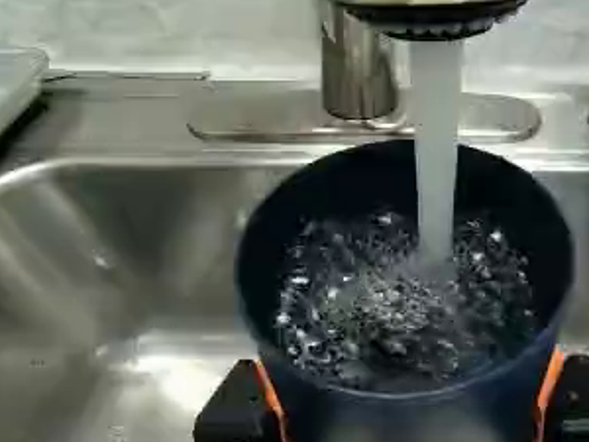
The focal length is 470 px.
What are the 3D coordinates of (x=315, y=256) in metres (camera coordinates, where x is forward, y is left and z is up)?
(0.131, -0.006, -0.010)

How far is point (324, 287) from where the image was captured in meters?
0.129

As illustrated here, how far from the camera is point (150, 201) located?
365mm

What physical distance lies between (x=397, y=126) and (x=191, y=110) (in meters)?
0.157

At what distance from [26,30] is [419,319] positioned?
1.493ft

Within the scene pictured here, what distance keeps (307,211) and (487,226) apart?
0.050 m

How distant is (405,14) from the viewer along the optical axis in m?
0.087

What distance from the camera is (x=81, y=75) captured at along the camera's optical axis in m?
0.448

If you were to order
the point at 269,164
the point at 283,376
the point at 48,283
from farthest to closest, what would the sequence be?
the point at 48,283 → the point at 269,164 → the point at 283,376

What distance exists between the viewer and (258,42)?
1.358ft

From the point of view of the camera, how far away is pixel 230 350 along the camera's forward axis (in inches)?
17.03

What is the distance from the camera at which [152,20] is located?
426mm

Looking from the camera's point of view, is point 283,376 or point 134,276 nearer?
point 283,376

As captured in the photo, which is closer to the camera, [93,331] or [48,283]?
[48,283]

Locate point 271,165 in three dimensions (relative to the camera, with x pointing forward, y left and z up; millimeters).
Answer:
(327, 13, 36)

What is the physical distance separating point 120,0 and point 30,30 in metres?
0.088

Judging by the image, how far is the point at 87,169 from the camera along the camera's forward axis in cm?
36.5

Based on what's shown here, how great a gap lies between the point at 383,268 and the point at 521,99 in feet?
0.850

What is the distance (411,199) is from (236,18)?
1.060ft

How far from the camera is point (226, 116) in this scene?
36.4cm

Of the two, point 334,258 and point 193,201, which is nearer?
point 334,258

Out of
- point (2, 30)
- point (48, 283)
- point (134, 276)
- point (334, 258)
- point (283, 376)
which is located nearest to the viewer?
point (283, 376)

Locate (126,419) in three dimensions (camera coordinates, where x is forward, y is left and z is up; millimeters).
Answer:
(421, 135, -166)
